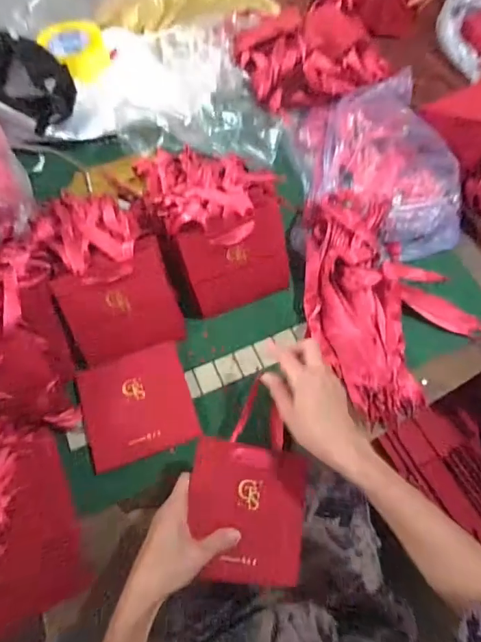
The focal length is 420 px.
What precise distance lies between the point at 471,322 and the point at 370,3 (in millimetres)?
659

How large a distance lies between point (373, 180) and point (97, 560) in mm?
671

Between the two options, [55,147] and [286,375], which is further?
[55,147]

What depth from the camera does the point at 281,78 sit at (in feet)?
2.401

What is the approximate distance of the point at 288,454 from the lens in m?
0.502

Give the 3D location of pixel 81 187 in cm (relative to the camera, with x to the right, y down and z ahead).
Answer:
(-27.2, -22.7, 71.6)

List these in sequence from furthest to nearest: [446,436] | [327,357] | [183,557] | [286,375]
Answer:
[446,436], [327,357], [286,375], [183,557]

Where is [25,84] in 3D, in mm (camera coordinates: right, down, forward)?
(-383, -420, 745)

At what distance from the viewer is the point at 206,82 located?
717 millimetres

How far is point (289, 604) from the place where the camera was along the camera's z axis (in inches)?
21.27

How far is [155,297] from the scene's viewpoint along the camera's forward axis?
1.870 ft

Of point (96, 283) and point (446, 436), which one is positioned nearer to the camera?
point (96, 283)

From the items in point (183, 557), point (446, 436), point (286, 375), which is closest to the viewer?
point (183, 557)

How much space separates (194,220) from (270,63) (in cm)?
41.7

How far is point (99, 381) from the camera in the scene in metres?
0.557

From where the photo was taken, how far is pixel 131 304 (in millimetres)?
564

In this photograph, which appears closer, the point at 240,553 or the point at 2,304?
the point at 240,553

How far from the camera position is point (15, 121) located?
0.655 metres

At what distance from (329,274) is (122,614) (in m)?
0.471

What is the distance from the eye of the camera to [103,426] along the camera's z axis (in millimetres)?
548

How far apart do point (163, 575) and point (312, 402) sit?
0.223 metres

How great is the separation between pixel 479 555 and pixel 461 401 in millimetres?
438

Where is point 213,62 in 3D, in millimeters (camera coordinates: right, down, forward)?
(-46, -440, 717)
